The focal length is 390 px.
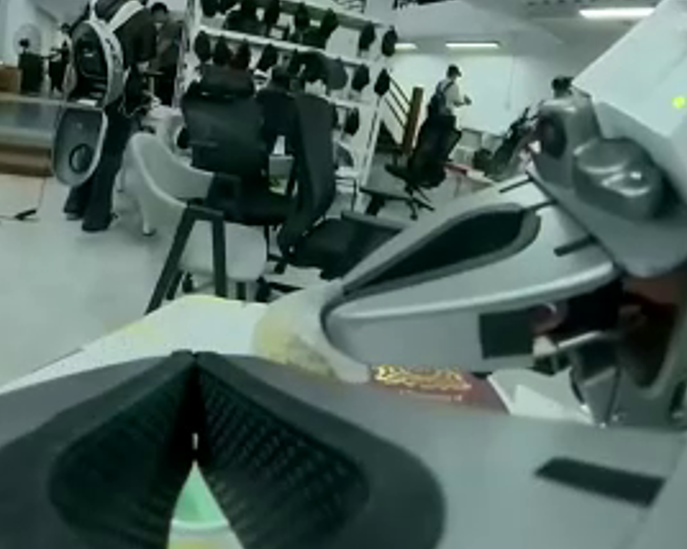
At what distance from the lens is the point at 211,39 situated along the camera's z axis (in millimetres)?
2578

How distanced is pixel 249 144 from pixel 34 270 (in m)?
1.350

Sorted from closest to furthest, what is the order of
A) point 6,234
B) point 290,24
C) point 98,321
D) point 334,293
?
point 334,293 → point 98,321 → point 6,234 → point 290,24

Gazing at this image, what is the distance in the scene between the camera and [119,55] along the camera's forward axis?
1392 mm

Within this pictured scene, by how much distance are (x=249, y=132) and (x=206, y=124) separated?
0.272m

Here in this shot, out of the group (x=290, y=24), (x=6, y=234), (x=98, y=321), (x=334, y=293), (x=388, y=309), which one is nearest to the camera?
(x=388, y=309)

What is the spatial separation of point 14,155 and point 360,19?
342.0 centimetres

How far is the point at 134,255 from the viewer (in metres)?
1.911

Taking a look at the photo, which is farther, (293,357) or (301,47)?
(301,47)

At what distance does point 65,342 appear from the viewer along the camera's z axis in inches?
47.90

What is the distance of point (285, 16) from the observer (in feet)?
9.598

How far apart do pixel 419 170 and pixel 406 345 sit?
4354mm

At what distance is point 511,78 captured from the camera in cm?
554.5

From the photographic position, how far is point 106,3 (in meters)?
1.331

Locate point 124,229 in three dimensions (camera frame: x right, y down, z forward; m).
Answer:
(-1.326, -0.228, 2.131)

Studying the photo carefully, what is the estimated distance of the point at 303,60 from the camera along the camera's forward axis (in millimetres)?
3033

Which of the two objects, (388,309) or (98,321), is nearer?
(388,309)

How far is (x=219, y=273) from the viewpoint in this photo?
3.801 ft

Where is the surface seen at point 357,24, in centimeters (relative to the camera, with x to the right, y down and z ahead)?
(28.1, -225.3, 322.6)

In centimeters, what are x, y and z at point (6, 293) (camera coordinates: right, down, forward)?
(-137.1, 17.6, 125.1)

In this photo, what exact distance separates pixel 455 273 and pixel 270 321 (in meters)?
0.091

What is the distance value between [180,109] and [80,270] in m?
1.048
